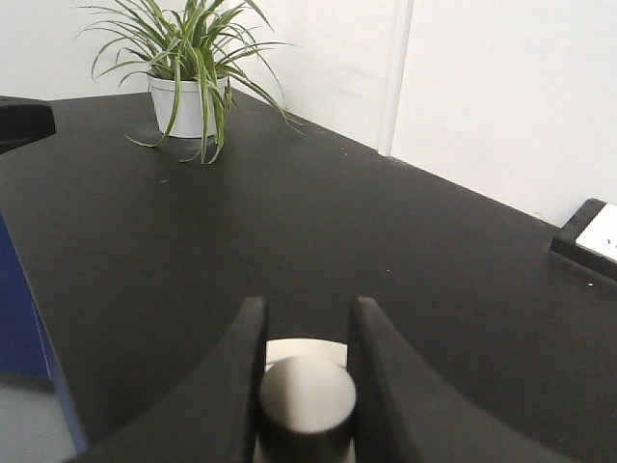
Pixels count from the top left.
<question>How much distance separates the camera from the spot at 292,203? No need to be exact.</question>
<answer>822 mm.</answer>
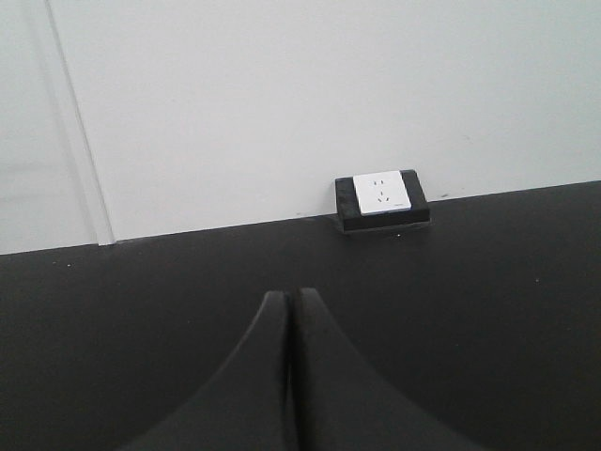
<question>How much distance separates the camera from the spot at 139,313? No need to be exact.</question>
<answer>616 mm.</answer>
